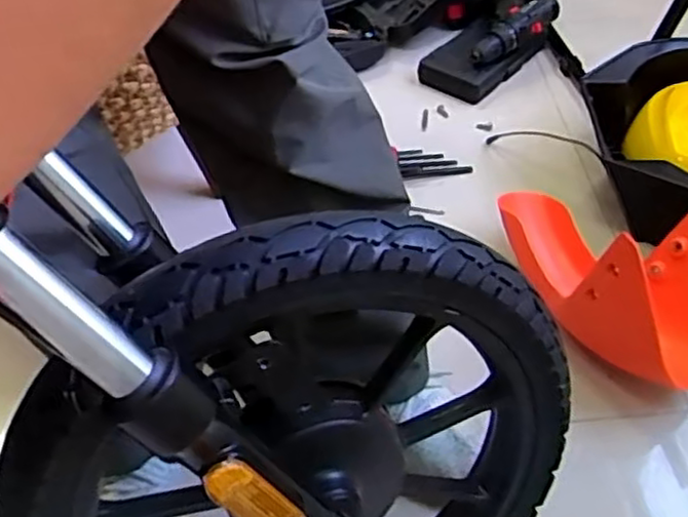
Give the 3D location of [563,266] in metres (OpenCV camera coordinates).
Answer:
(0.246, 0.009, 0.808)

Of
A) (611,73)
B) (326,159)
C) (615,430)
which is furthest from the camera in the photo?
(611,73)

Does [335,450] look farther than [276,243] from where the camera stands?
Yes

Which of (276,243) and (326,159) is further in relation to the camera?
(326,159)

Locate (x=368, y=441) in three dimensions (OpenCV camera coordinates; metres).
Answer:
(0.017, 0.125, 0.502)

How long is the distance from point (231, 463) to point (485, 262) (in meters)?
0.194

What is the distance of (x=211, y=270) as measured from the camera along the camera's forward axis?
40.0 cm

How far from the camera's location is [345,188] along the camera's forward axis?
0.641 meters

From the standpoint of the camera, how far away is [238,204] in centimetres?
62.5

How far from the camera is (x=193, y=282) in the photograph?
39.7 cm

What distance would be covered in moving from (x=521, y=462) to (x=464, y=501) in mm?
68

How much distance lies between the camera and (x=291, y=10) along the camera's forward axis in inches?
21.08

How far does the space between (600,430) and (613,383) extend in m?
0.061

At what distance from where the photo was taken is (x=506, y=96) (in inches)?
48.31

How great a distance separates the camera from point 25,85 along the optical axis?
16.8cm

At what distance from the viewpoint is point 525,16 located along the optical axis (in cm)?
114.5

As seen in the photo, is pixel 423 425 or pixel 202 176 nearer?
pixel 423 425

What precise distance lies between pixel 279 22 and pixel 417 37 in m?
0.736

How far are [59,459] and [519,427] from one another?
0.995ft

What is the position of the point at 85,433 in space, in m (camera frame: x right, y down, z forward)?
(-0.138, 0.094, 0.404)

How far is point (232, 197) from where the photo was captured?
2.061ft

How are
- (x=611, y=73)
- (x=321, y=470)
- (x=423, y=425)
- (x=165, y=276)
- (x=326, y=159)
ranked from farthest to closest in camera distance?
(x=611, y=73) > (x=326, y=159) > (x=423, y=425) > (x=321, y=470) > (x=165, y=276)

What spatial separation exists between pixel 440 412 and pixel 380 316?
0.125 meters
